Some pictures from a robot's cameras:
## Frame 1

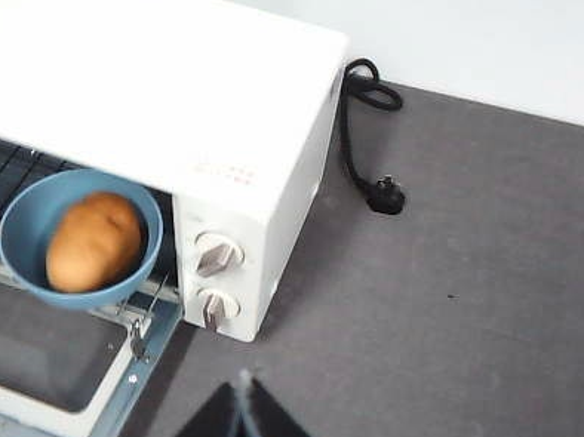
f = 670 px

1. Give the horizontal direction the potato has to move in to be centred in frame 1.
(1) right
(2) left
1
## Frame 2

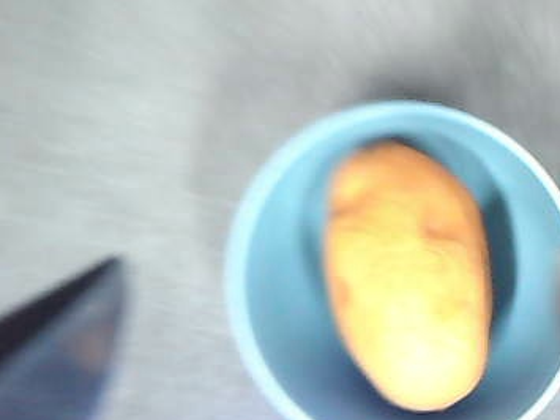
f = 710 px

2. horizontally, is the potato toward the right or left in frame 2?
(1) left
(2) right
2
